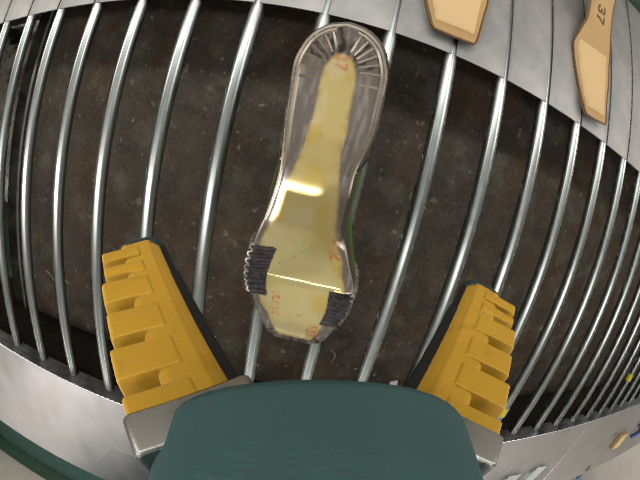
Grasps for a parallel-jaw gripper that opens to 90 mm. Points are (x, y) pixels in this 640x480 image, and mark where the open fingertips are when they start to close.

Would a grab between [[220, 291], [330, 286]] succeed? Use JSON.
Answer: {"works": false, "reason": "finger_hits_object"}

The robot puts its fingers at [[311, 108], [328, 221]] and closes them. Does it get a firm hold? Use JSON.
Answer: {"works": false, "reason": "too_narrow"}

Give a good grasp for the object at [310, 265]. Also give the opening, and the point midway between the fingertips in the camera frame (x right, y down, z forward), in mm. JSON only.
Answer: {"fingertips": [[249, 203], [363, 212]], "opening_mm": 83, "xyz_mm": [-10, -23, 220]}

